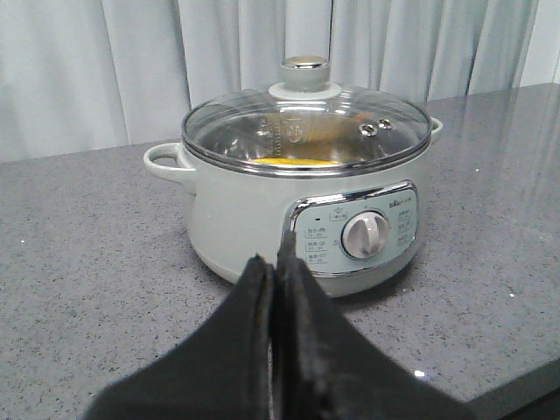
[request] Is the spot at pixel (51, 170) less than 60 inches away from where the picture was taken? Return a boolean.
[reply] true
[request] Estimate the camera's range to the spot at pixel (506, 184). Measure in inches.
[reply] 22.9 inches
[request] For this image, is the camera closer to the spot at pixel (28, 252) or not, when compared with the spot at pixel (469, 77)? Return a boolean.
[reply] true
[request] what is distance of the spot at pixel (476, 367) to the camera
Measure in inches.
[reply] 12.6 inches
[request] What's the distance from my viewpoint to the spot at pixel (72, 102)? Measure in inches.
[reply] 28.1 inches
[request] 44 inches — is the spot at pixel (203, 21) closer than that to the camera? Return a boolean.
[reply] true
